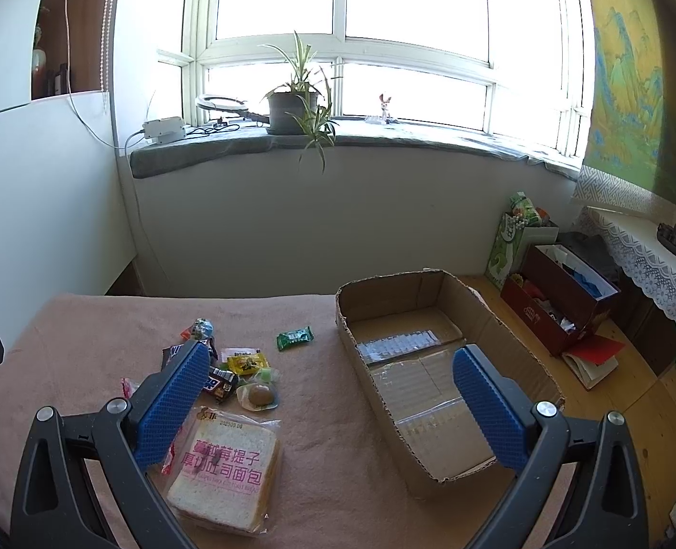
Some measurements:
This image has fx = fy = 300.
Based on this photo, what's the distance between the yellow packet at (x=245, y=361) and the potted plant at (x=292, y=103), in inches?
24.1 in
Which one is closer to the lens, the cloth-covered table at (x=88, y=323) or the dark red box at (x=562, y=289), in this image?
the cloth-covered table
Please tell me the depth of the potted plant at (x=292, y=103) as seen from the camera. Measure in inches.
25.0 in
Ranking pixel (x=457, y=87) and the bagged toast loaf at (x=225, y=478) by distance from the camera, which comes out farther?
pixel (x=457, y=87)
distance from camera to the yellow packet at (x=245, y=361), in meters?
0.320 m
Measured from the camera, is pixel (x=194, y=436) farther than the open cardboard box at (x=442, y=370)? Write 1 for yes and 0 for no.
0
